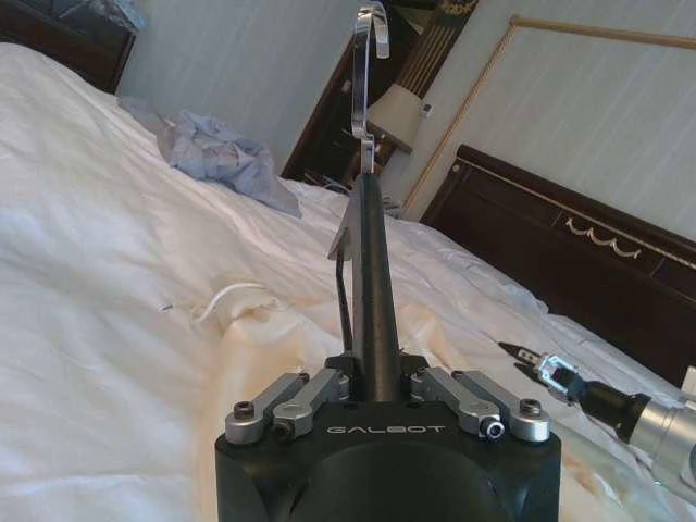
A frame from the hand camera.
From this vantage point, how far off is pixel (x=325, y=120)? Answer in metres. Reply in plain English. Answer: Roughly 3.8 m.
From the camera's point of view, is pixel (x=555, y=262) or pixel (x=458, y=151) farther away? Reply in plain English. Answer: That's pixel (x=458, y=151).
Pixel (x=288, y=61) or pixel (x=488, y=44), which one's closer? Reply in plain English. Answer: Pixel (x=488, y=44), by the look of it.
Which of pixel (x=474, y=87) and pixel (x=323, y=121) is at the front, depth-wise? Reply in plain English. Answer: Looks like pixel (x=474, y=87).
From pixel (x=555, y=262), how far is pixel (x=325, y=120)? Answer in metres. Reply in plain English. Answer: About 2.5 m, straight-line.
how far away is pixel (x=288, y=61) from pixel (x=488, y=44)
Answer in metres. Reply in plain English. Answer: I'd say 1.6 m.
